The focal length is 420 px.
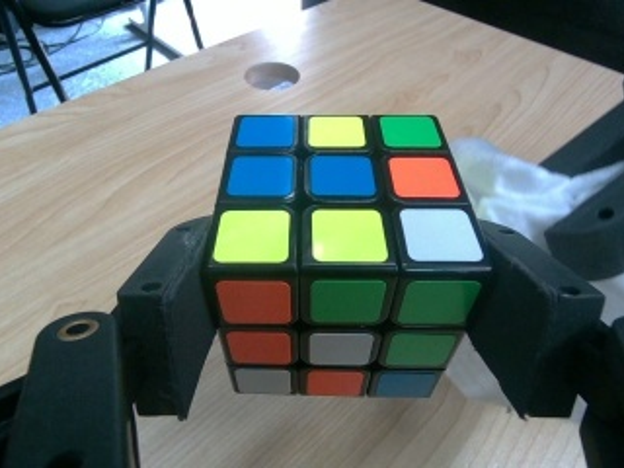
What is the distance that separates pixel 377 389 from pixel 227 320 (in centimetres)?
4.5

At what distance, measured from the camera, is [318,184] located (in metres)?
0.088

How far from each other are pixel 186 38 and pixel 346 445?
175.2cm

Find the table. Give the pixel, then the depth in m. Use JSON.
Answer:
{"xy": [34, 213], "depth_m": 0.262}

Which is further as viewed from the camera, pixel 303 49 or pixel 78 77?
pixel 78 77

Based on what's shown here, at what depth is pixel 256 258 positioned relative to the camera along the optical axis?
0.074 metres

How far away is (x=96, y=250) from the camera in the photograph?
0.802ft

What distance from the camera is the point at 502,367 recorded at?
75 mm

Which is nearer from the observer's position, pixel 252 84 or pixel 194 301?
pixel 194 301

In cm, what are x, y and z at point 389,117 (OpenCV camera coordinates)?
(1.9, -2.9, 10.6)

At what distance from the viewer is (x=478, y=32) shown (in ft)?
1.496

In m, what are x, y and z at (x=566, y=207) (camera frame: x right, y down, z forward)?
(0.058, -0.006, 0.098)

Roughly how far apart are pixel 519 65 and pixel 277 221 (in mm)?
422

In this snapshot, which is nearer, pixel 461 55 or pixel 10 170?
pixel 10 170

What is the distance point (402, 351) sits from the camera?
0.304ft

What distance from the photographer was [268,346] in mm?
92

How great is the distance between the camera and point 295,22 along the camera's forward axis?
455 mm

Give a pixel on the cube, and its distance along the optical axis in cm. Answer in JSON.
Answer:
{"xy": [346, 250], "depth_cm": 7.6}

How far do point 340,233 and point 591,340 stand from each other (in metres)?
0.042
